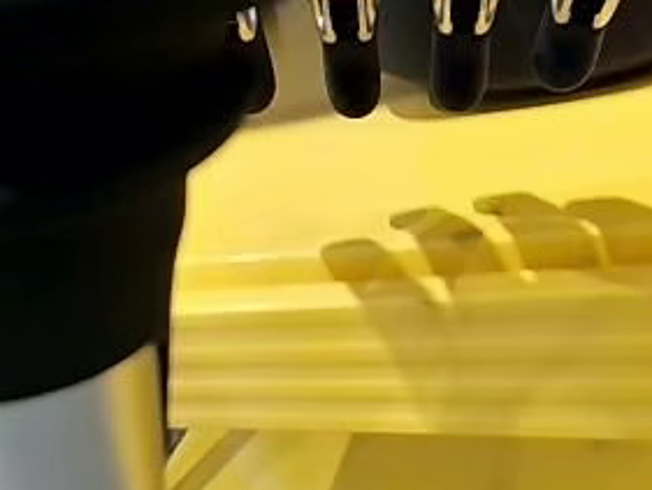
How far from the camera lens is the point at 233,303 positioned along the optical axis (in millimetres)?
187

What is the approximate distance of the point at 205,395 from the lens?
0.203 meters

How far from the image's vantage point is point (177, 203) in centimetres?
6.8

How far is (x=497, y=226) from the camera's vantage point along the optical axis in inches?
6.35

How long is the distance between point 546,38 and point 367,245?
2.43 inches

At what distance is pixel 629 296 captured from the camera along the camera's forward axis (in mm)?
140

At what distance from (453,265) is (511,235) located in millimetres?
15

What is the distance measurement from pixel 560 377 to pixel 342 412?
0.057m

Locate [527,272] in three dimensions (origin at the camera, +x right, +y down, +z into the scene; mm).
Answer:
(44, 6, 154)

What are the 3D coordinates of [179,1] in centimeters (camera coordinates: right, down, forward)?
(-1.1, -1.8, 5.5)

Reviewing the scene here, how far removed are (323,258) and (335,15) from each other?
0.057m

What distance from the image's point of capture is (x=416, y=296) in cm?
16.2

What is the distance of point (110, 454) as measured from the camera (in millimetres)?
77

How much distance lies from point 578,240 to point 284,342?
0.249ft

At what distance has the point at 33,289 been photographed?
0.064m

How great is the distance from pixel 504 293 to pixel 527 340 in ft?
0.038

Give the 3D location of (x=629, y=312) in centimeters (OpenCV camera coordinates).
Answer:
(6.1, 1.4, 14.1)

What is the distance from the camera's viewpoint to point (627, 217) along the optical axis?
149mm
